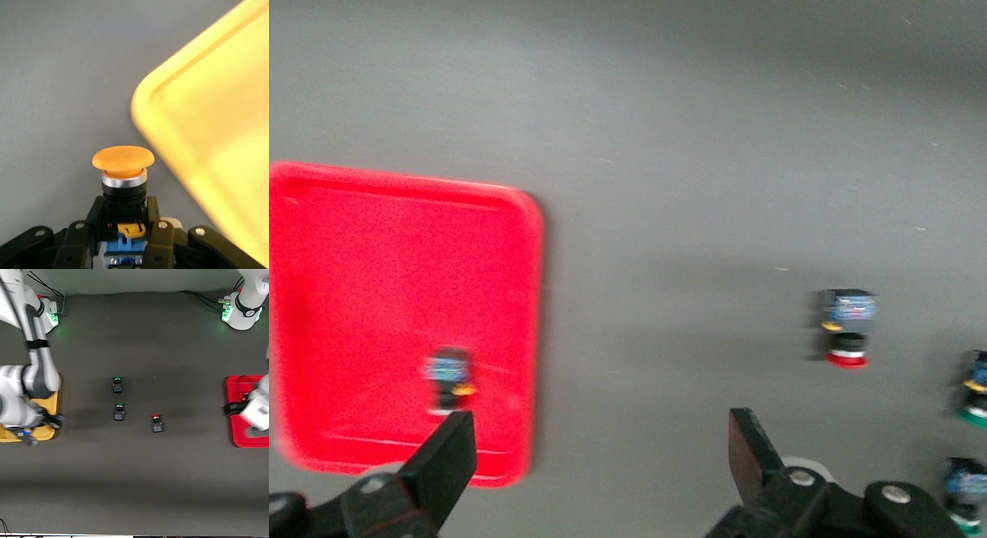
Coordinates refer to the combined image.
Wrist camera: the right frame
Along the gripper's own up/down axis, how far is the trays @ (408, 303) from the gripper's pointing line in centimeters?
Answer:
Up by 0.5 centimetres.
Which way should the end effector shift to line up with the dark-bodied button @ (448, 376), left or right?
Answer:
Left.
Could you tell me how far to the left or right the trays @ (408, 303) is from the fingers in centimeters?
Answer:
Left by 22.6 centimetres.
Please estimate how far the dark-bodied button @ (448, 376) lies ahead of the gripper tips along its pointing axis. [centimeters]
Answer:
27.5 centimetres.
